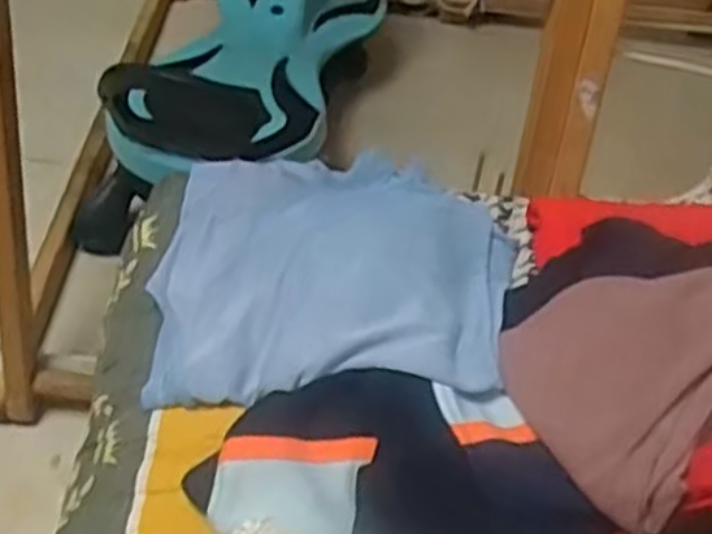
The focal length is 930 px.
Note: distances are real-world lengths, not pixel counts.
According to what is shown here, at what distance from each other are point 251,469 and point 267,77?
86.8cm

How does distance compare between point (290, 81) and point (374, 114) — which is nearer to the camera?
point (290, 81)

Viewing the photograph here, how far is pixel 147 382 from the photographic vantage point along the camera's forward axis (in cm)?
67.6

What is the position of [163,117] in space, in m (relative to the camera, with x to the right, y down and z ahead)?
(-0.256, -0.198, 1.220)

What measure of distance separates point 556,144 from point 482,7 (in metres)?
1.111

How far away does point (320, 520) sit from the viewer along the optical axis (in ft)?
1.882

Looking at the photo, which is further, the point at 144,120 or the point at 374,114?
the point at 374,114

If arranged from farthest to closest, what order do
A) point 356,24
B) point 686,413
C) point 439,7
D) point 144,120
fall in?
1. point 439,7
2. point 356,24
3. point 144,120
4. point 686,413

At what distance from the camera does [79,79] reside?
5.362ft

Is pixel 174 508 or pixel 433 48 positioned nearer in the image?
pixel 174 508

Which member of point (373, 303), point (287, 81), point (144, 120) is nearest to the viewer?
point (373, 303)

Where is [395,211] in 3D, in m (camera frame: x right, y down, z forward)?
(0.032, -0.045, 0.749)

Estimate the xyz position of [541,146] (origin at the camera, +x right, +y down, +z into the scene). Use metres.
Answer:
(0.183, -0.120, 0.927)

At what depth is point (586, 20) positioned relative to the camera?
86.6cm

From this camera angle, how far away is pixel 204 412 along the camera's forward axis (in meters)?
0.648

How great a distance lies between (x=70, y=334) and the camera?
4.115 feet

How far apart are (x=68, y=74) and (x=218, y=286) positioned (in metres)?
1.056

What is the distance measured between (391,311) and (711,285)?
217mm

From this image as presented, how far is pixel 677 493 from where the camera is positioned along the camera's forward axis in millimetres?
523

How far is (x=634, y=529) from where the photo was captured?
20.63 inches

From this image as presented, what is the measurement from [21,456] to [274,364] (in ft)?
1.878

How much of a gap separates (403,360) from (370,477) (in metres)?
0.092

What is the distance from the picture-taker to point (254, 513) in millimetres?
572
